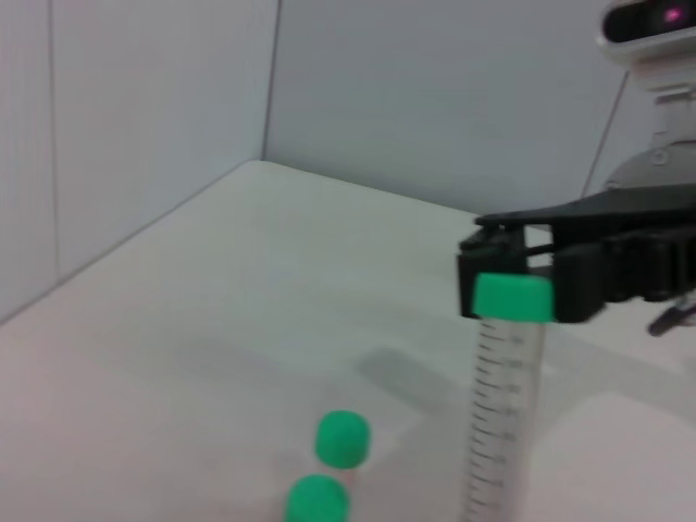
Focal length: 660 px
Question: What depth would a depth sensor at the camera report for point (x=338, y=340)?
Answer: 49.1 centimetres

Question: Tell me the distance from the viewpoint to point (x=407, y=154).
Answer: 73.8 centimetres

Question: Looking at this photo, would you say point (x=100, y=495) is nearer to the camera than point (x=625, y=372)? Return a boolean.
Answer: true

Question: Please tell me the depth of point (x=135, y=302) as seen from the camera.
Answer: 48.8 centimetres

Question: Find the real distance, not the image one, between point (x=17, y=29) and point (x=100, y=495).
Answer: 25.3 centimetres

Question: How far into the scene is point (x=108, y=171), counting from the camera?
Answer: 49.5 centimetres

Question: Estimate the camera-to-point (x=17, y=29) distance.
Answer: 36.5 centimetres

